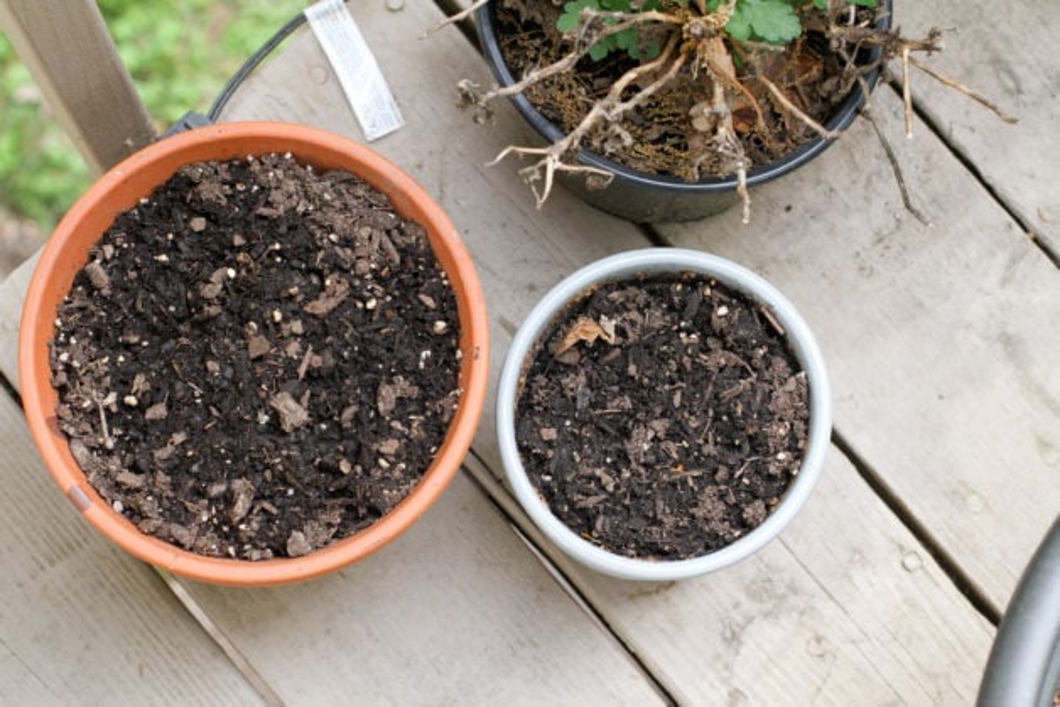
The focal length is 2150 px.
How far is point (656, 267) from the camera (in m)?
0.998
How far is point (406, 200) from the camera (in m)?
0.974
